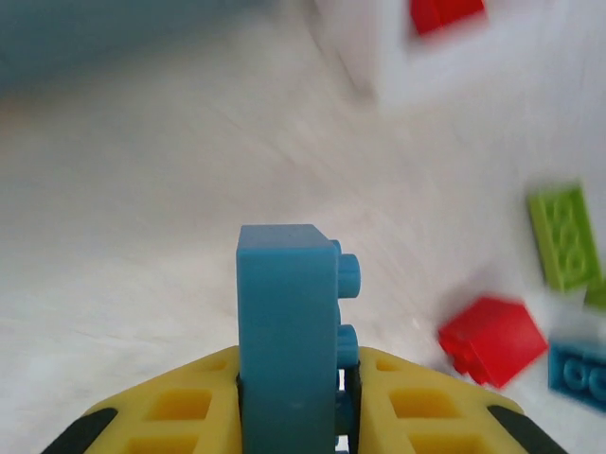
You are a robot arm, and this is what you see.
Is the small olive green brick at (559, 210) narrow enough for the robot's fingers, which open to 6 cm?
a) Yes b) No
a
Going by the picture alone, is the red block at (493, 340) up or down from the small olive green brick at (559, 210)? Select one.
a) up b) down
b
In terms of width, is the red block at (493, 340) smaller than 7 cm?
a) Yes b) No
a
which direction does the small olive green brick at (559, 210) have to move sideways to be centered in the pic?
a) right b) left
b
